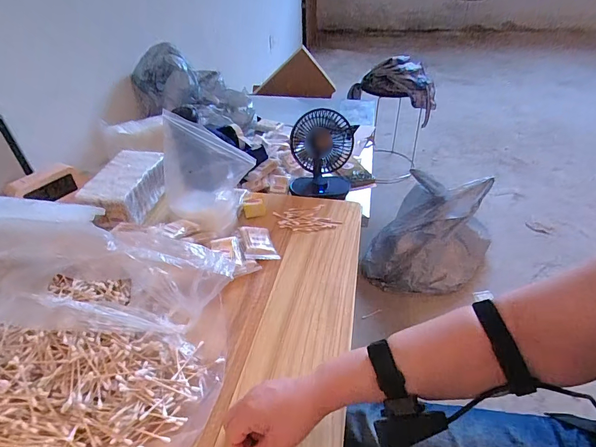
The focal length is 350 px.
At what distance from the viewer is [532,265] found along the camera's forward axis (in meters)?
1.306

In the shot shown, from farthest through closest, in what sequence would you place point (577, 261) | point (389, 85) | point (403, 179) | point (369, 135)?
point (403, 179)
point (389, 85)
point (577, 261)
point (369, 135)

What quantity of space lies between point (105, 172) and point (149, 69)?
0.509 metres

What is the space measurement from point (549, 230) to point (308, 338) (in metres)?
1.378

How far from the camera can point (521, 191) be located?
5.473 ft

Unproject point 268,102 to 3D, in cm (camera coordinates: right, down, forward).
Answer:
(-12.4, -51.2, 148.3)

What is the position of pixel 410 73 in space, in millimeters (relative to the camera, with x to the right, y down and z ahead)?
(503, -671, 1583)

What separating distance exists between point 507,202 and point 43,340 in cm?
167.7

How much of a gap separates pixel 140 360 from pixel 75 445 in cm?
11.0

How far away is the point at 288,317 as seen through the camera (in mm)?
562

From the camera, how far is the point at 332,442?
0.408 metres

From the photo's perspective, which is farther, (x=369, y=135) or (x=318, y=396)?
(x=369, y=135)

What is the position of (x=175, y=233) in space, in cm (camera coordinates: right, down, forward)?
(-21.9, 1.8, 62.0)

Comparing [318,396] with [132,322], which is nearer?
[318,396]

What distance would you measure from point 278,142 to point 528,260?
3.336ft

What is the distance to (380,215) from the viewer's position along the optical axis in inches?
61.94

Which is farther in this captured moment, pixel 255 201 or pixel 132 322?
pixel 255 201

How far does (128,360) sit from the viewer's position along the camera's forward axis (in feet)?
1.539

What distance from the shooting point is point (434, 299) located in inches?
46.60

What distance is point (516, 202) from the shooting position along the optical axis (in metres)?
1.580

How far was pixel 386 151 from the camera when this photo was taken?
2032 mm

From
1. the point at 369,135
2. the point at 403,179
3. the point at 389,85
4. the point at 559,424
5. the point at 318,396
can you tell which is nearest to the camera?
the point at 318,396

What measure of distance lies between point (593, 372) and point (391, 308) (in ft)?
2.872
